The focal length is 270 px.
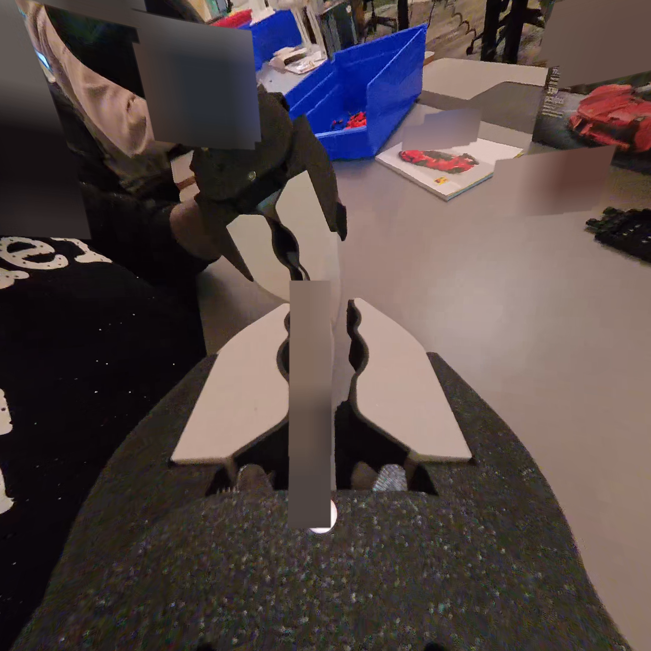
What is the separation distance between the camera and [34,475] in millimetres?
173

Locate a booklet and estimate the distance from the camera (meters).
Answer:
[444, 169], 0.416 meters

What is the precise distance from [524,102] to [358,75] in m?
0.35

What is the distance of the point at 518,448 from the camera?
0.211ft

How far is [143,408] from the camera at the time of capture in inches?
9.92

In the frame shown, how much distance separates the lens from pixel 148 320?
30.0 cm

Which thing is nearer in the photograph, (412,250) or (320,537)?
(320,537)

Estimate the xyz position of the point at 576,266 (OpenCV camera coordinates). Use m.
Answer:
(0.248, -0.058, 0.269)

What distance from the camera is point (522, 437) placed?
0.20 meters

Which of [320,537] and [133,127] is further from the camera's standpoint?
[133,127]

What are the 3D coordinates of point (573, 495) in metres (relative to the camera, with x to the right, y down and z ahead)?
(0.162, 0.111, 0.178)

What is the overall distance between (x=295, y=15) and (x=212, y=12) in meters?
2.18

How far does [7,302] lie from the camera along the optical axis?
0.20 meters

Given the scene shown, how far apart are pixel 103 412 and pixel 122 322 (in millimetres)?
92

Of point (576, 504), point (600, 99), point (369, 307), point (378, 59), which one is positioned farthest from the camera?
point (378, 59)

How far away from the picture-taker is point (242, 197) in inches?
6.76

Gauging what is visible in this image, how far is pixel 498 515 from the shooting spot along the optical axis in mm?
53

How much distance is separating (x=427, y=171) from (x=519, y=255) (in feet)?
0.70
